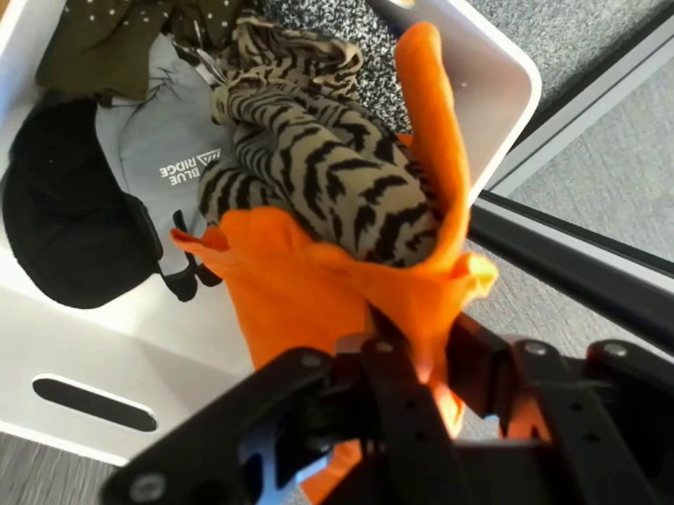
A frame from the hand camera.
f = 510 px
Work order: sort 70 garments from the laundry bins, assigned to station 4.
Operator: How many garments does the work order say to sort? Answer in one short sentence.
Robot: The work order says to sort 70 garments.
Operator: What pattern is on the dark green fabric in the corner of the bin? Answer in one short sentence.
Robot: It has small, light-coloured dots.
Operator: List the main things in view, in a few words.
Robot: White bin, assorted fabrics and clothing, black gripper, carpeted floor
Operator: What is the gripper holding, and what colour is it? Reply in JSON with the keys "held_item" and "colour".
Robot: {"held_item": "cloth", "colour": "orange"}
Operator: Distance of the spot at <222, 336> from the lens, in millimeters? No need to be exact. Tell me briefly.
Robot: Maybe 525 mm.
